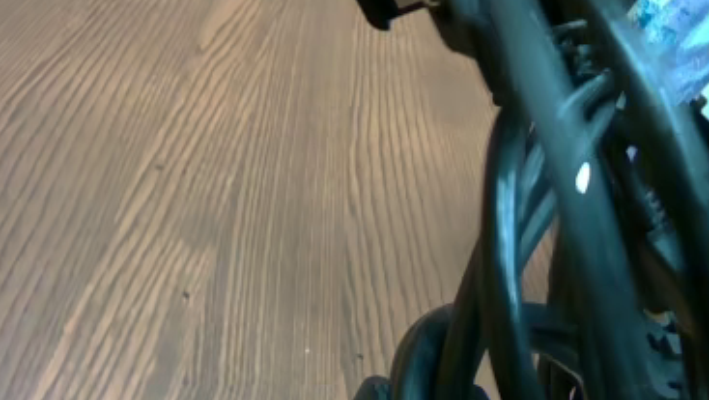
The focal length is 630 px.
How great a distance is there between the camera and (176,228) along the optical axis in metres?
0.47

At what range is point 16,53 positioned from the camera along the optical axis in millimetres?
602

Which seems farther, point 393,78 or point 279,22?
point 279,22

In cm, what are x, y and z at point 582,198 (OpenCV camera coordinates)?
(3.0, 0.0, 7.9)

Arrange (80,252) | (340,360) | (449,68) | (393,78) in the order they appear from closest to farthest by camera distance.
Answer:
(340,360) → (80,252) → (393,78) → (449,68)

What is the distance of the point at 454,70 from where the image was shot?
750 mm

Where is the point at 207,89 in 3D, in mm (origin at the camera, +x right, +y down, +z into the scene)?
(-137, -105, 614)

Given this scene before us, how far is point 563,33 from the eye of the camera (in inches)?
3.32

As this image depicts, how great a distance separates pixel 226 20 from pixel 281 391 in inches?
18.95

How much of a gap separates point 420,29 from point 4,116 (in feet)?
1.61

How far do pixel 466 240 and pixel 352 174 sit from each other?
0.12 metres

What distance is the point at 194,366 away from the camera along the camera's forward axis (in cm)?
38.7

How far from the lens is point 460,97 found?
70.2cm

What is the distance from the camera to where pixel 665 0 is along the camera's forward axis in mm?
884

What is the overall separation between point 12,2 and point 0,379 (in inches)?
17.93

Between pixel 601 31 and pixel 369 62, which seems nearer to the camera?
pixel 601 31

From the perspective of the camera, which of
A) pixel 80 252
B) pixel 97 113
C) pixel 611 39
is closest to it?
pixel 611 39

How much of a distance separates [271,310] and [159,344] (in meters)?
0.07

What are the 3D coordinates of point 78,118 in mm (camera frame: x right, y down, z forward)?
(-226, -68, 547)

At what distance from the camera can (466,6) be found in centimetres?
9.0

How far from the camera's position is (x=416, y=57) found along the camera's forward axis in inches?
29.81

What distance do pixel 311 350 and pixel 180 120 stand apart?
26.4 centimetres

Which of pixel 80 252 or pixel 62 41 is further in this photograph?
pixel 62 41
